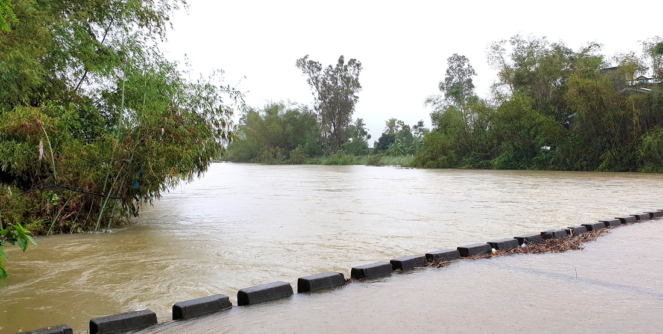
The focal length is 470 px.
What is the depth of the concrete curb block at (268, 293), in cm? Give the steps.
Edges: (237, 298), (292, 288)
True size ≈ 39.4 cm
Size in the image = √((292 - 237)² + (298 - 288)²) = 56 px
Depth = focal length · true size / size in the image = 470 · 39.4 / 56 = 330.7 cm
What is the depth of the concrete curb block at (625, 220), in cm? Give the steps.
Edges: (614, 218), (635, 216)
True size ≈ 29.9 cm
Size in the image = √((635 - 614)² + (218 - 216)²) = 21 px
Depth = focal length · true size / size in the image = 470 · 29.9 / 21 = 669.2 cm
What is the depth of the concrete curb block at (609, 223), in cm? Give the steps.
Edges: (599, 221), (620, 220)
True size ≈ 29.4 cm
Size in the image = √((620 - 599)² + (221 - 220)²) = 21 px
Depth = focal length · true size / size in the image = 470 · 29.4 / 21 = 658.0 cm
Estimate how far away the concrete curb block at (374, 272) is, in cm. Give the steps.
Edges: (350, 274), (392, 266)
True size ≈ 35.1 cm
Size in the image = √((392 - 350)² + (274 - 266)²) = 43 px
Depth = focal length · true size / size in the image = 470 · 35.1 / 43 = 383.7 cm
